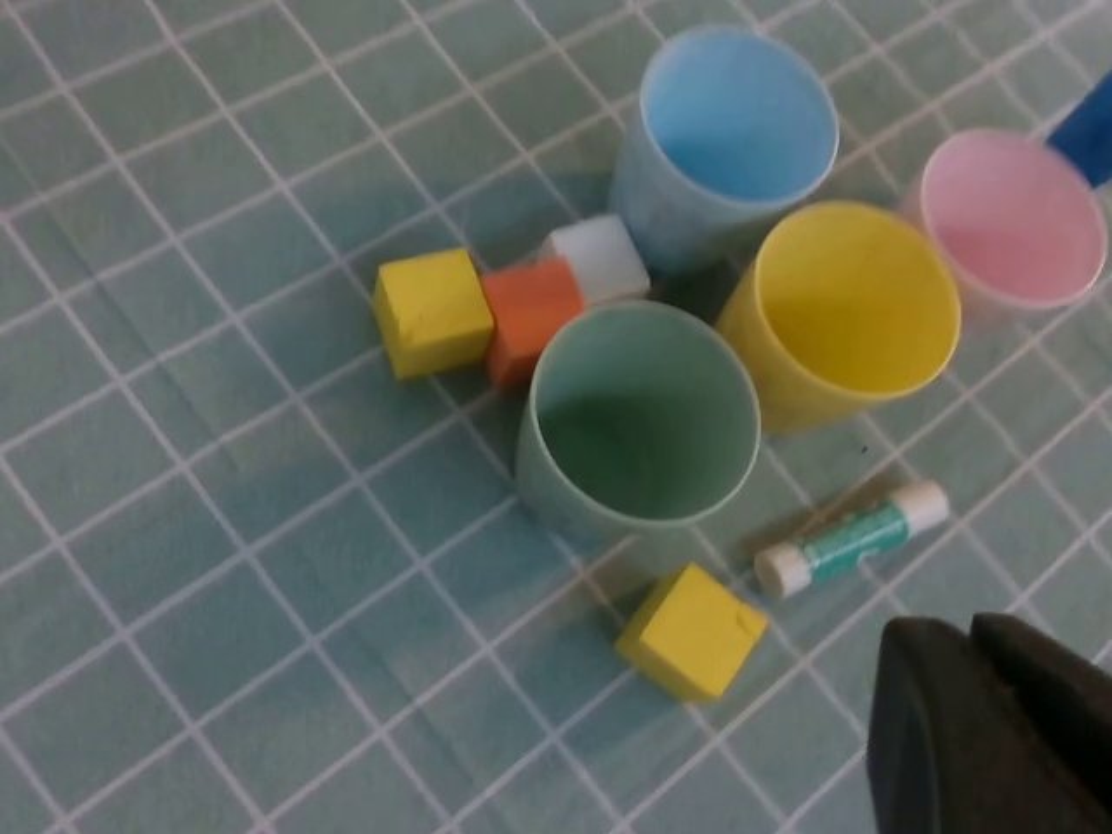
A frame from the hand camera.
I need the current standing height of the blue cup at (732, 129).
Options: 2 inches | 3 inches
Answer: 3 inches
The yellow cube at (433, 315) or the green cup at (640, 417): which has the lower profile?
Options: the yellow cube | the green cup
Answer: the yellow cube
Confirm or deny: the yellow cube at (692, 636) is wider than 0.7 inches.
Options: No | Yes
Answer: Yes
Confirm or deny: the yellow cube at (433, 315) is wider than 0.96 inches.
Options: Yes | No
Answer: Yes
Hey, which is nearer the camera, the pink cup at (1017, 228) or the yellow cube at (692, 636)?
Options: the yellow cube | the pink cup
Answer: the yellow cube
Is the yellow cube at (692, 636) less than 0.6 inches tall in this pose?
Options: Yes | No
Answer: No
